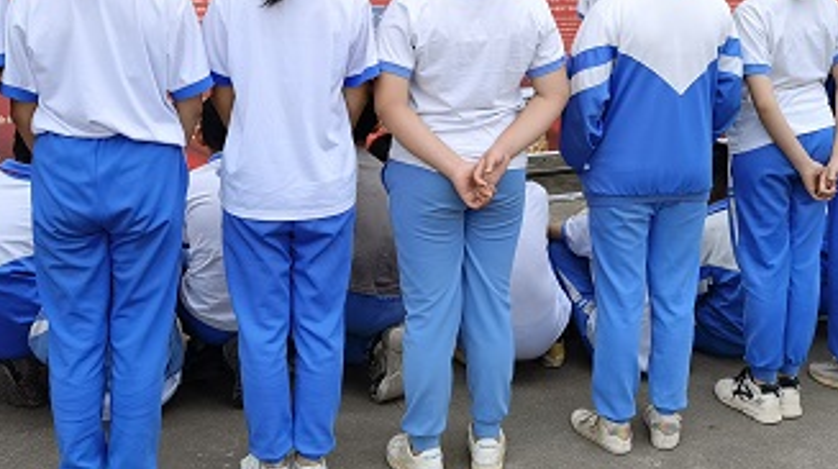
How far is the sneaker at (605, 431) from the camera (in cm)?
324.1
